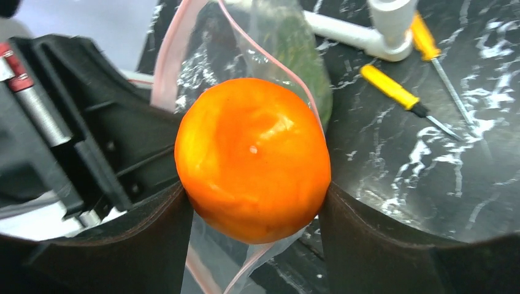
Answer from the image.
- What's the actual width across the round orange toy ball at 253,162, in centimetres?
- Best guess: 6.8 centimetres.
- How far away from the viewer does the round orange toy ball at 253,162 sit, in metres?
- Roughly 0.118 metres.
